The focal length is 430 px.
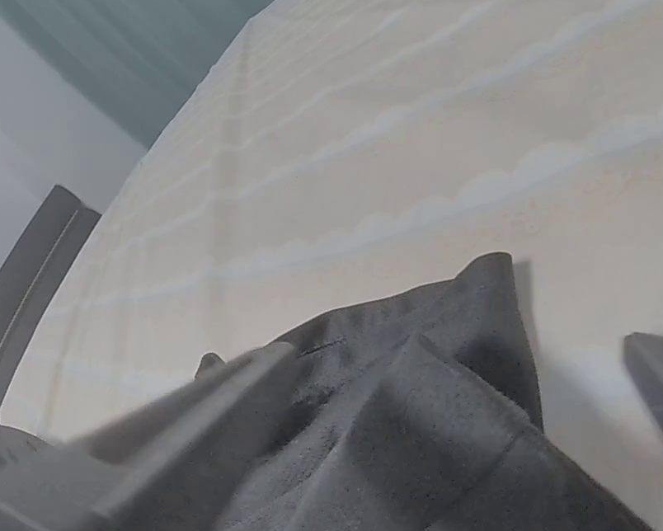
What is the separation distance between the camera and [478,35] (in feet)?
0.697

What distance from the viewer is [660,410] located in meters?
0.079

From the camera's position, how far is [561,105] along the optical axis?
0.467 feet

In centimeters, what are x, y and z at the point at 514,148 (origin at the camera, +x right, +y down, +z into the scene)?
(7.1, -4.4, 15.3)

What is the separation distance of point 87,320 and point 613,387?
542 millimetres

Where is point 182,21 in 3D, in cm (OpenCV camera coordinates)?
(-67.5, -95.5, 161.0)

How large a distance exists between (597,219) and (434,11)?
0.234 metres

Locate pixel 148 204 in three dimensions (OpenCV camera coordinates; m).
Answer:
(-0.253, -0.071, 0.590)

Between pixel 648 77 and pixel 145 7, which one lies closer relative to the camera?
pixel 648 77

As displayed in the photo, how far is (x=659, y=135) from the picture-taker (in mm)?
105

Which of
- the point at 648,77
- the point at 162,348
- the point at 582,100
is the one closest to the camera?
the point at 648,77

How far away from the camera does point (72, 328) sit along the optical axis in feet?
1.793

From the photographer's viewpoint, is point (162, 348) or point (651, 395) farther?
point (162, 348)

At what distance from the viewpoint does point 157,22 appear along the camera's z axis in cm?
165.0

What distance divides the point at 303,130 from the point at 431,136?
0.485 feet

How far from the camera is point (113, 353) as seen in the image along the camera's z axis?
37.8cm

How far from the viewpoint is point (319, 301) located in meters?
0.201

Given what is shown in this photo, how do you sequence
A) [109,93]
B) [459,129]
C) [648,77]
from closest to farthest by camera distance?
[648,77] → [459,129] → [109,93]

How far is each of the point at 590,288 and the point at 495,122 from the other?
9.2cm

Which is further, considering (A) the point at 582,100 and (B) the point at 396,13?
(B) the point at 396,13

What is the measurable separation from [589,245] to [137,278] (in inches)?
16.34

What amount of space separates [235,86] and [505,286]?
1.966ft

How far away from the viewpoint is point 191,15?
5.138 ft
